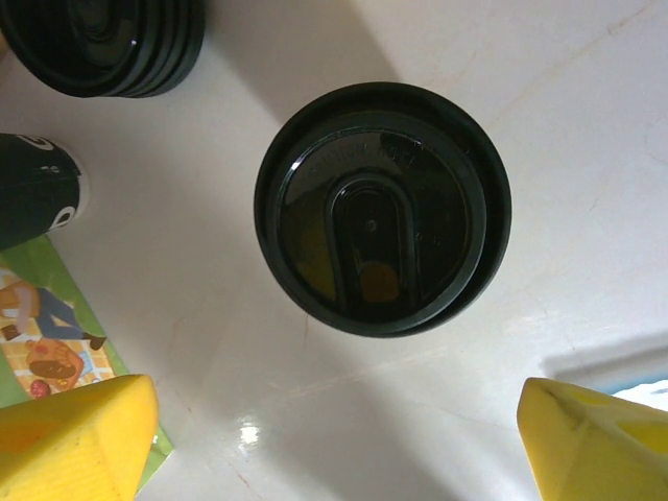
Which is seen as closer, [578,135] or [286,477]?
[578,135]

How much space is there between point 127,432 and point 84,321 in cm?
28.2

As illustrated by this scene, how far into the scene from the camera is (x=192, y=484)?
0.356 metres

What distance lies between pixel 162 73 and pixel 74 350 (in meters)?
0.215

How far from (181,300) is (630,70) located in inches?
12.07

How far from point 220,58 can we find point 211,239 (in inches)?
4.53

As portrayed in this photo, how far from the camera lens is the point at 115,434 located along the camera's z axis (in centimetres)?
7.9

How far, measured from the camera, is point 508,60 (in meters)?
0.213

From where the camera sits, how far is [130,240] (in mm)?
297

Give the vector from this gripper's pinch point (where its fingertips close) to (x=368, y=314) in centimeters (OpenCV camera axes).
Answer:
(1.1, -1.2, 4.3)

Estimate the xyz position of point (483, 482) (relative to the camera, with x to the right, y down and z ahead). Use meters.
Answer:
(0.108, 0.165, 0.288)

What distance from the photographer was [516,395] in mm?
264

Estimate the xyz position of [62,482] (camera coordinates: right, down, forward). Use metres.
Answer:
(-0.043, 0.037, 0.064)

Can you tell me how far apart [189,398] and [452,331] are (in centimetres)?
21.3

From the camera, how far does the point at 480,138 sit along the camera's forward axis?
128mm

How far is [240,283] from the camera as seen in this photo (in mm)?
287

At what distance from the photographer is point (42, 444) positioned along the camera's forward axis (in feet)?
0.207

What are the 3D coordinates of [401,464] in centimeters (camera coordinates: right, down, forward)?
(5.1, 15.8, 30.0)

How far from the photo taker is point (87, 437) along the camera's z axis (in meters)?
0.070

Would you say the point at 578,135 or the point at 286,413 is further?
the point at 286,413

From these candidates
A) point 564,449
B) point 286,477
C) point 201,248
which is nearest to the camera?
point 564,449

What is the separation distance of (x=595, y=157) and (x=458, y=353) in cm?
13.9

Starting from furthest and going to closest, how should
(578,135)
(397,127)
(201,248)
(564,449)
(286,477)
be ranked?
(286,477)
(201,248)
(578,135)
(397,127)
(564,449)

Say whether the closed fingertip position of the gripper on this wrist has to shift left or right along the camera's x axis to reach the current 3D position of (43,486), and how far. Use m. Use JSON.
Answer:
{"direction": "left", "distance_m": 0.044}

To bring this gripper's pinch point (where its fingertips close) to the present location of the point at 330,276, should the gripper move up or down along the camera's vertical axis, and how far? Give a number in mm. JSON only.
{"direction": "up", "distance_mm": 25}

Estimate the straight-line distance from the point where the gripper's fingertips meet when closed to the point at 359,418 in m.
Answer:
0.221

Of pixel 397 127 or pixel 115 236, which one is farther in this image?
pixel 115 236
